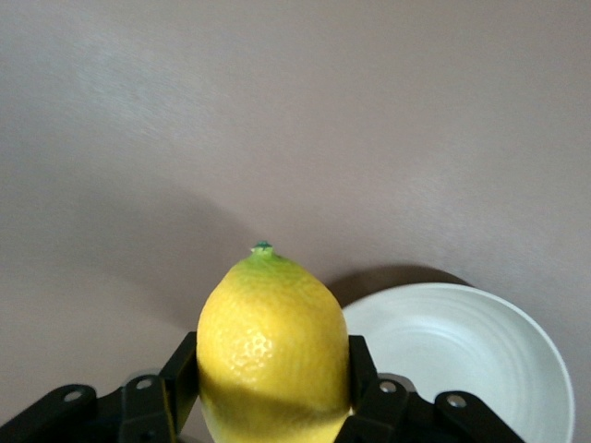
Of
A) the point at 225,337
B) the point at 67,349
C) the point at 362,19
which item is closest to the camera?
the point at 225,337

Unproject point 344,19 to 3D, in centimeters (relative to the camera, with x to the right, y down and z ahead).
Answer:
(2.8, -12.2, 21.1)

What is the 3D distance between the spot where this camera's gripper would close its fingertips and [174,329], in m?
0.101

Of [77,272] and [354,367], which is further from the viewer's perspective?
[77,272]

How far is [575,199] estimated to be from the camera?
9.20 inches

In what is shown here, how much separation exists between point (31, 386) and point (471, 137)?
33.1 cm

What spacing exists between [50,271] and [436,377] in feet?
0.859

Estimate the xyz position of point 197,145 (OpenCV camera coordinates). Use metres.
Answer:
(-0.062, -0.049, 0.218)

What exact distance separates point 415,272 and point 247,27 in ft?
0.606

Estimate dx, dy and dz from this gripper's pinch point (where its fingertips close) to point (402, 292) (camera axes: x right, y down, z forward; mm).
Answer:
(74, -21, 55)

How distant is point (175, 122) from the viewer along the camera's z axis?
0.708ft

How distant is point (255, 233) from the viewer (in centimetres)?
22.8

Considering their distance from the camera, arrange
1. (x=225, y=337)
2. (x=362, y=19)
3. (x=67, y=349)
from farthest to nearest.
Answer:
(x=67, y=349) → (x=362, y=19) → (x=225, y=337)

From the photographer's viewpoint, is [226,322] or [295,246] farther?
[295,246]

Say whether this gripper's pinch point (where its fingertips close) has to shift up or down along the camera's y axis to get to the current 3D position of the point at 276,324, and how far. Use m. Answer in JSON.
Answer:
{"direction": "up", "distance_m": 0.030}

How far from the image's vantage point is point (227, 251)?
22.9 cm

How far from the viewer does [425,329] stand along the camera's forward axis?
23.4cm

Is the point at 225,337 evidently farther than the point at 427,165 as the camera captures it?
No

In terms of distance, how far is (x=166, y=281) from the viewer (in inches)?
9.07

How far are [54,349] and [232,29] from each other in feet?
0.765

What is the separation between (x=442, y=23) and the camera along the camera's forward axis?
21.3 centimetres

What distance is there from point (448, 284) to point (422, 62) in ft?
0.448

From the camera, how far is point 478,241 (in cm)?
23.5

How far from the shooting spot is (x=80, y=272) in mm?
227

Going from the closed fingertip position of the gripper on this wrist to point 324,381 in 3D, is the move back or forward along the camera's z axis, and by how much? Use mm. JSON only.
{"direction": "back", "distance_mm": 45}

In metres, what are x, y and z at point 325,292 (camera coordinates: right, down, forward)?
(0.011, 0.026, 0.139)

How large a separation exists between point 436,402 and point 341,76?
0.592 ft
